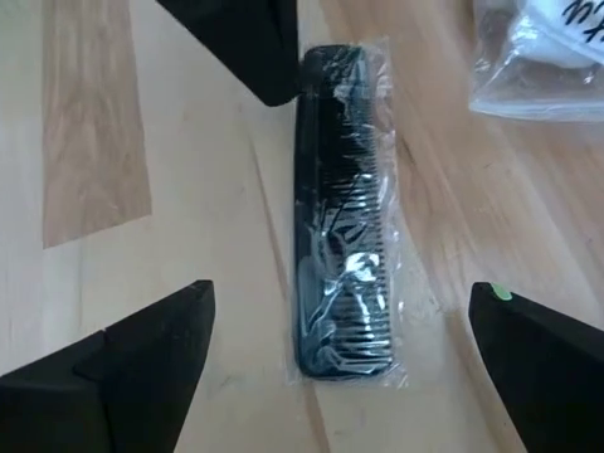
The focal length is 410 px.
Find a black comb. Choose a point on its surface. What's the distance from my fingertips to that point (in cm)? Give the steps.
Where the fingertips would meet: pixel (345, 298), depth ≈ 10.9 cm
Black comb: pixel (342, 329), depth ≈ 12.7 cm
Forward = object depth − fingertip depth = 12.7 − 10.9 = 1.8 cm
Right of the fingertips ≈ 0.1 cm
Down from the fingertips ≈ 1.2 cm
Distance = √(forward² + right² + down²) = √(1.8² + 0.1² + 1.2²) = 2.2 cm
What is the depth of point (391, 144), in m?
0.148
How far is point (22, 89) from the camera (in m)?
0.192
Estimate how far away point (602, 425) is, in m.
0.066
